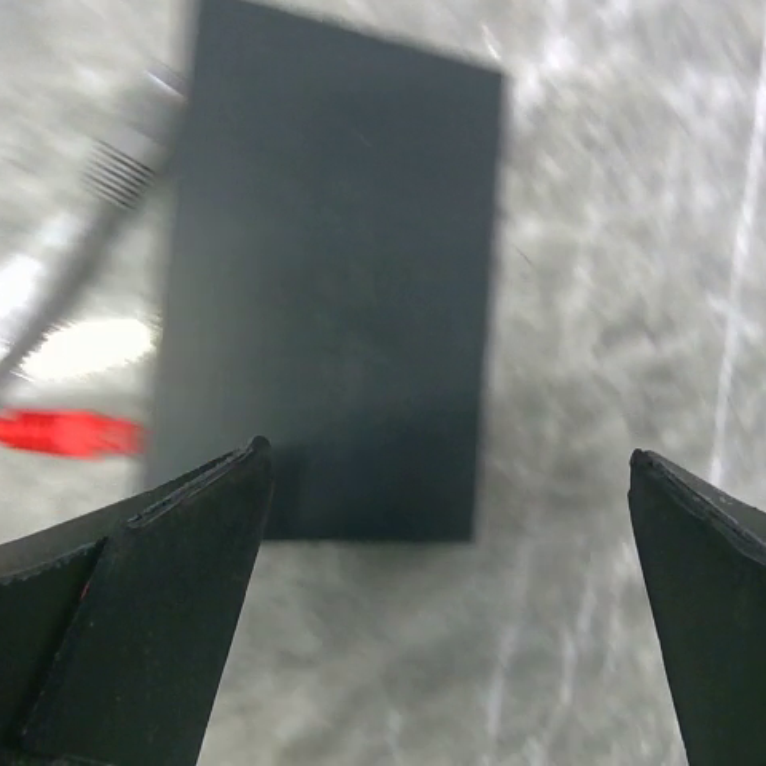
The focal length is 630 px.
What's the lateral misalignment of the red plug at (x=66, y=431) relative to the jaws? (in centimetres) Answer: 10.5 centimetres to the left
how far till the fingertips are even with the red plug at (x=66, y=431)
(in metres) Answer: 0.015 metres
